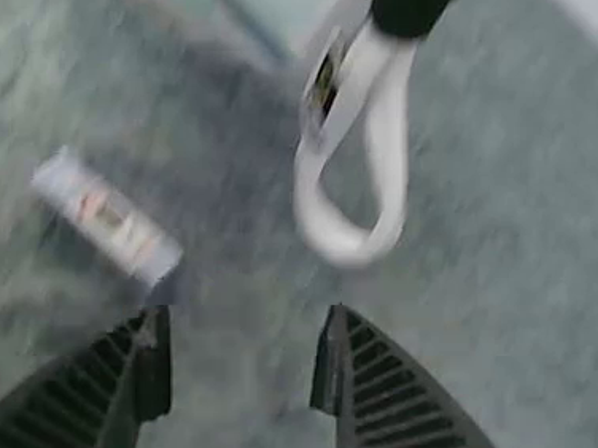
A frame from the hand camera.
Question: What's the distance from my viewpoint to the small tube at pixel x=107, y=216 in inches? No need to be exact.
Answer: 10 inches

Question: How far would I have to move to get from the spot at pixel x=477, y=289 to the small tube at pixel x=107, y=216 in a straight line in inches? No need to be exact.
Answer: 6 inches

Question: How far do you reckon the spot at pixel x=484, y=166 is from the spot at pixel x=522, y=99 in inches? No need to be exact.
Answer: 2 inches

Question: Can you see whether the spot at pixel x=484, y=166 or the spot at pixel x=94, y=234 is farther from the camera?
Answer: the spot at pixel x=484, y=166

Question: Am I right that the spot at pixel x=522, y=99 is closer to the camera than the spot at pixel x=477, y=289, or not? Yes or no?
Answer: no

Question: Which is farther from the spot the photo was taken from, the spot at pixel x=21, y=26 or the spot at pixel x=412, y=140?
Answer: the spot at pixel x=412, y=140

